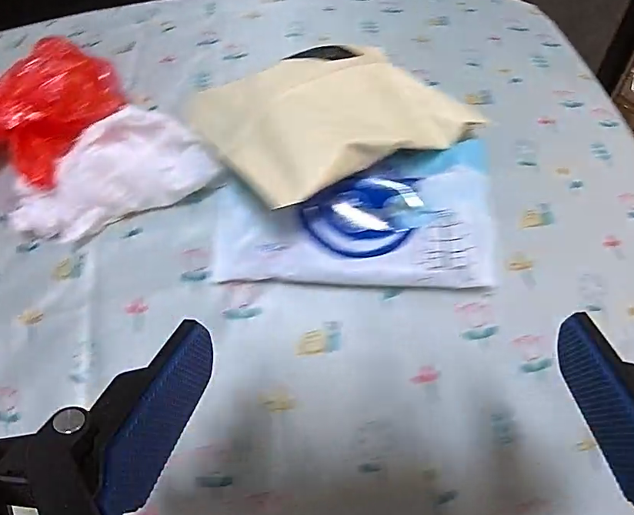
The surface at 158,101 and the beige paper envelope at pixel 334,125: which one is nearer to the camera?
beige paper envelope at pixel 334,125
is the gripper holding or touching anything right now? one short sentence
No, the gripper is open and isn't holding anything.
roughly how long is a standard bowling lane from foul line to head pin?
It's about 18.3 m (60 feet) from the foul line to the head pin.
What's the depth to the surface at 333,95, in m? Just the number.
0.215
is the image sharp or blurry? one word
Blurry
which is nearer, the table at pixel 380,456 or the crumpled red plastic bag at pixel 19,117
table
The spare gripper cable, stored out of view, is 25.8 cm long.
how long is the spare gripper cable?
25.8 cm
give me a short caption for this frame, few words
Bags and packaging on a patterned tablecloth
